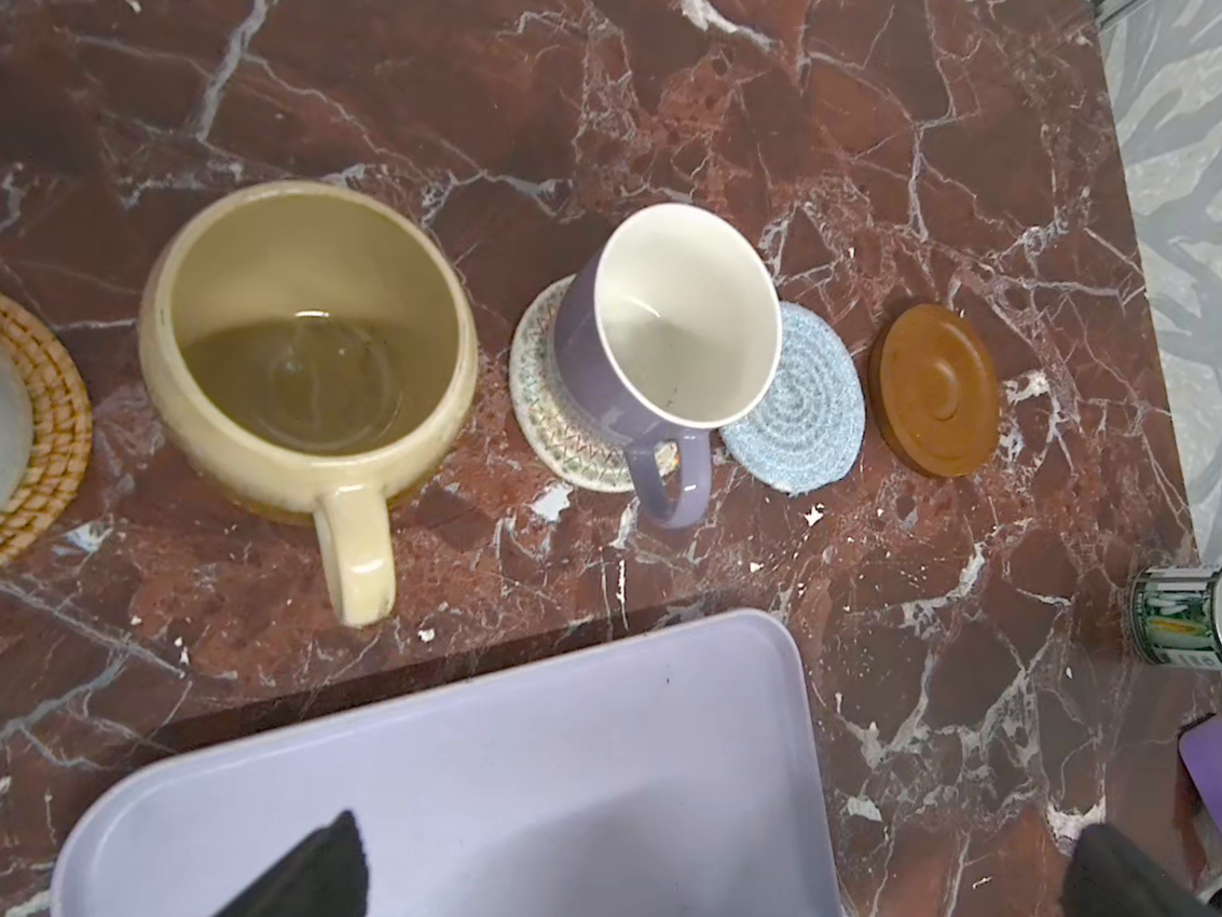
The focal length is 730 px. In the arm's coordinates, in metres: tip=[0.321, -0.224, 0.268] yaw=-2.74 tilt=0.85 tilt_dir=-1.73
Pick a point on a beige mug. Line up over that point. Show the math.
Beige mug: pixel (311, 344)
Where the gripper would land: (408, 702)
Error right in the picture ≈ -0.049 m
Error up in the picture ≈ 0.134 m
Picture right, in the arm's axes = (cos(yaw), sin(yaw)) = (cos(-2.74), sin(-2.74)) = (-0.920, -0.391)
Picture up, in the arm's axes = (-sin(yaw), cos(yaw)) = (0.391, -0.920)
Move = error right × picture right + error up × picture up = -0.049 × (-0.920, -0.391) + 0.134 × (0.391, -0.920) = (0.097, -0.104) m
Goal = tip + move = (0.321, -0.224) + (0.097, -0.104) = (0.418, -0.328) m
Length of the move = √(0.097² + (-0.104)²) = 0.142 m
Lined up before the move (within 0.02 m)? 0.142 ≥ 0.02, so no
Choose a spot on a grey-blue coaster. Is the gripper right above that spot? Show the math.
Grey-blue coaster: pixel (793, 439)
Where the gripper would land: (408, 702)
Error right in the picture ≈ 0.198 m
Error up in the picture ≈ 0.126 m
Picture right, in the arm's axes = (cos(yaw), sin(yaw)) = (cos(-2.74), sin(-2.74)) = (-0.920, -0.391)
Picture up, in the arm's axes = (-sin(yaw), cos(yaw)) = (0.391, -0.920)
Move = error right × picture right + error up × picture up = 0.198 × (-0.920, -0.391) + 0.126 × (0.391, -0.920) = (-0.133, -0.193) m
Goal = tip + move = (0.321, -0.224) + (-0.133, -0.193) = (0.188, -0.417) m
Length of the move = √((-0.133)² + (-0.193)²) = 0.234 m
Lined up (within 0.02 m)? 0.234 ≥ 0.02, so no
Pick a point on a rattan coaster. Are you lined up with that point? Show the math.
Rattan coaster: pixel (44, 367)
Where the gripper would land: (408, 702)
Error right in the picture ≈ -0.130 m
Error up in the picture ≈ 0.115 m
Picture right, in the arm's axes = (cos(yaw), sin(yaw)) = (cos(-2.74), sin(-2.74)) = (-0.920, -0.391)
Picture up, in the arm's axes = (-sin(yaw), cos(yaw)) = (0.391, -0.920)
Move = error right × picture right + error up × picture up = -0.130 × (-0.920, -0.391) + 0.115 × (0.391, -0.920) = (0.165, -0.055) m
Goal = tip + move = (0.321, -0.224) + (0.165, -0.055) = (0.486, -0.279) m
Length of the move = √(0.165² + (-0.055)²) = 0.174 m
Lined up (within 0.02 m)? 0.174 ≥ 0.02, so no
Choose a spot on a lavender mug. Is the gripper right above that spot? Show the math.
Lavender mug: pixel (670, 313)
Where the gripper would land: (408, 702)
Error right in the picture ≈ 0.109 m
Error up in the picture ≈ 0.174 m
Picture right, in the arm's axes = (cos(yaw), sin(yaw)) = (cos(-2.74), sin(-2.74)) = (-0.920, -0.391)
Picture up, in the arm's axes = (-sin(yaw), cos(yaw)) = (0.391, -0.920)
Move = error right × picture right + error up × picture up = 0.109 × (-0.920, -0.391) + 0.174 × (0.391, -0.920) = (-0.032, -0.203) m
Goal = tip + move = (0.321, -0.224) + (-0.032, -0.203) = (0.289, -0.427) m
Length of the move = √((-0.032)² + (-0.203)²) = 0.206 m
Lined up (within 0.02 m)? 0.206 ≥ 0.02, so no
